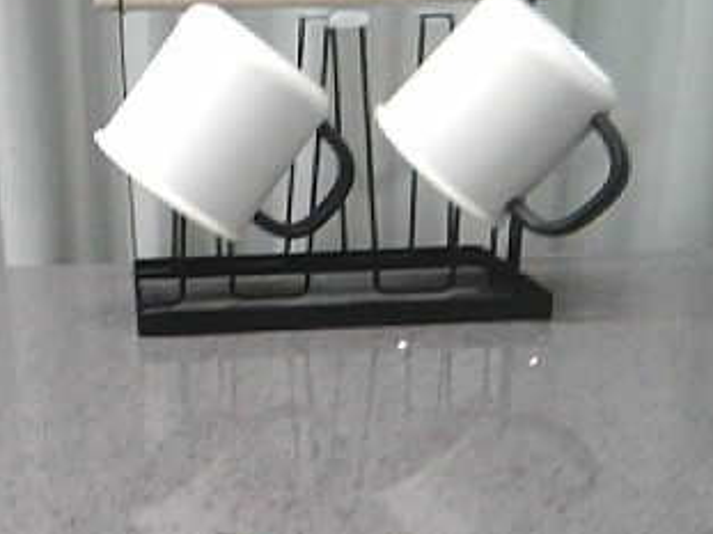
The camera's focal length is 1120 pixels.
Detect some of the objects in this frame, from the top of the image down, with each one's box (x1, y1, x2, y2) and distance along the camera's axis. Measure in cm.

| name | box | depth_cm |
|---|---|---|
| white mug | [94, 5, 353, 241] | 54.3 |
| black dish rack | [128, 9, 553, 337] | 70.9 |

